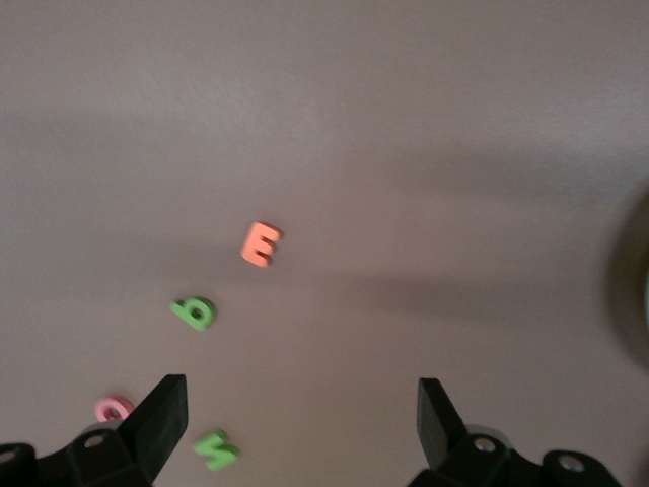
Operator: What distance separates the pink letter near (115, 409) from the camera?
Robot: 36.3 centimetres
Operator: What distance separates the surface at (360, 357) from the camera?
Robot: 32.2 centimetres
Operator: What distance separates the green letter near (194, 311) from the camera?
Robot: 32.5 centimetres
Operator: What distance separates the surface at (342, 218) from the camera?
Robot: 29.4 centimetres
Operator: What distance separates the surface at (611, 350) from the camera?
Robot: 29.8 centimetres
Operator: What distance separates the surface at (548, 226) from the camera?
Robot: 27.9 centimetres
